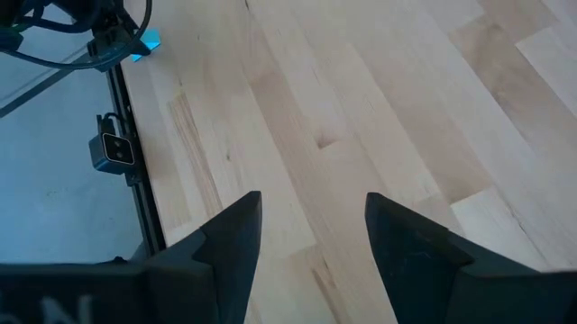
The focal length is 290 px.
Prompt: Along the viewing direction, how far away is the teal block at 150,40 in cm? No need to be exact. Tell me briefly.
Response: Estimated at 46 centimetres.

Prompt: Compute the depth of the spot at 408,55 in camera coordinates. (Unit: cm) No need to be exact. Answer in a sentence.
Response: The camera is 35 centimetres from the spot at 408,55.

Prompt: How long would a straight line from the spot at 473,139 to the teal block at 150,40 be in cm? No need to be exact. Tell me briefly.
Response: Roughly 47 centimetres.

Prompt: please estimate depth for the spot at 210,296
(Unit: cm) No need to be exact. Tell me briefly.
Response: 6 centimetres or so.

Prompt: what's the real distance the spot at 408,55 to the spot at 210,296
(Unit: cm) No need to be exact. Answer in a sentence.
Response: I get 37 centimetres.

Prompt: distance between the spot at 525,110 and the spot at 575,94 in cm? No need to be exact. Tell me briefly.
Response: Estimated: 4 centimetres.

